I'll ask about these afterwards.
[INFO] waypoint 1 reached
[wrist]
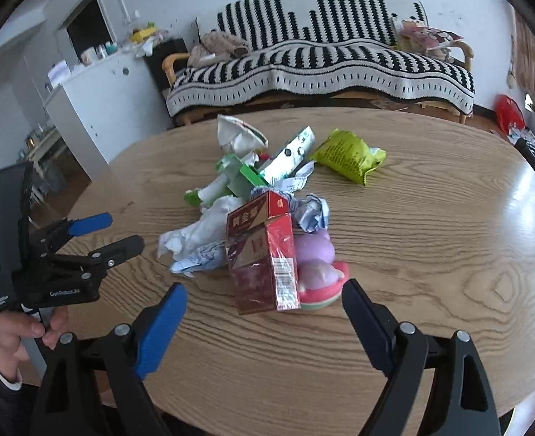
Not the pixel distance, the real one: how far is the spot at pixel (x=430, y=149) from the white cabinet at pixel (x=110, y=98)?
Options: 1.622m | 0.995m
1.622m
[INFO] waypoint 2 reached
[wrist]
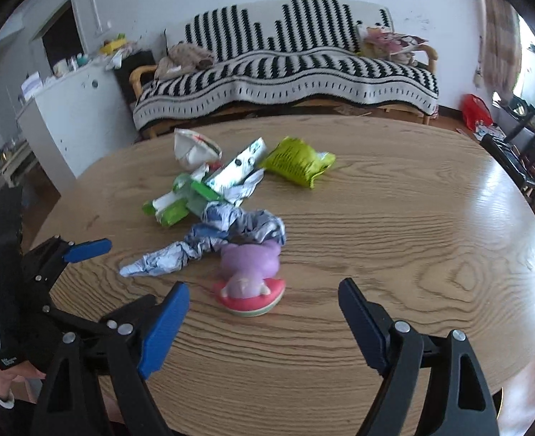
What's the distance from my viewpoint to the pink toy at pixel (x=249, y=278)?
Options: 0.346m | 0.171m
0.171m
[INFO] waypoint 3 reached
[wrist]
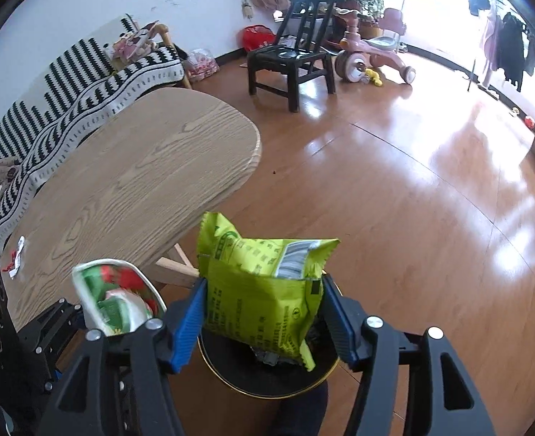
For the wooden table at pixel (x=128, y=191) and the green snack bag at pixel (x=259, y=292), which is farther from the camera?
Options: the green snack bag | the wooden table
the wooden table
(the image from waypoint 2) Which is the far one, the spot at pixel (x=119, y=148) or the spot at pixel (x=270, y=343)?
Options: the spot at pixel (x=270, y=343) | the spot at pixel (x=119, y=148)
the spot at pixel (x=119, y=148)
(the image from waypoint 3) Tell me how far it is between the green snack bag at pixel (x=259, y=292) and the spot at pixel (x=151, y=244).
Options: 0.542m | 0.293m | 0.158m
0.158m
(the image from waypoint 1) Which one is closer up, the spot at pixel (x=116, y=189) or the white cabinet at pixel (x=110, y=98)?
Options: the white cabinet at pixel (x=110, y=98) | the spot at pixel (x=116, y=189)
the spot at pixel (x=116, y=189)
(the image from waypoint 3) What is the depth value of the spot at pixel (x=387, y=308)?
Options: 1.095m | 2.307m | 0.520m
0.520m
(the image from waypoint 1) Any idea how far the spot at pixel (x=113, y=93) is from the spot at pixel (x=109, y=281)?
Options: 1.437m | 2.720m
1.437m
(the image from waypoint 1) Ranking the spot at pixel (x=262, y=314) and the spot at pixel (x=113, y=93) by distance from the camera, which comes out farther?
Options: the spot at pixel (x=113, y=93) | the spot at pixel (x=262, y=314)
the spot at pixel (x=113, y=93)
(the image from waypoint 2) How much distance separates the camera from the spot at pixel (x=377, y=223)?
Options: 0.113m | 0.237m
0.237m
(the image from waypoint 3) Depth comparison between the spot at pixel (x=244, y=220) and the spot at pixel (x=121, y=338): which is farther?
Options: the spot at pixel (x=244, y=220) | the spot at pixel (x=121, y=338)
the spot at pixel (x=244, y=220)
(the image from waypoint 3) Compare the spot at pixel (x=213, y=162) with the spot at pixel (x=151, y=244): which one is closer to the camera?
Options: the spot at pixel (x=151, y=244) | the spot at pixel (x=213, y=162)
the spot at pixel (x=151, y=244)
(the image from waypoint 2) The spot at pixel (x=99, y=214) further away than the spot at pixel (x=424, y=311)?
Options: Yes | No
Yes
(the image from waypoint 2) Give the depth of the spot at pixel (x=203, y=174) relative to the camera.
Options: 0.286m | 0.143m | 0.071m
0.286m
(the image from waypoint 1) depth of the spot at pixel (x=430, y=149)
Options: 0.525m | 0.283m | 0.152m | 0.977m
0.283m
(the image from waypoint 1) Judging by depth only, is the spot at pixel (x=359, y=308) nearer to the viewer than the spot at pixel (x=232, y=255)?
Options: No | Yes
Yes
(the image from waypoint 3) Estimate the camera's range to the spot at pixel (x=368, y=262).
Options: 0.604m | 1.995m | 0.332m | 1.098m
0.604m
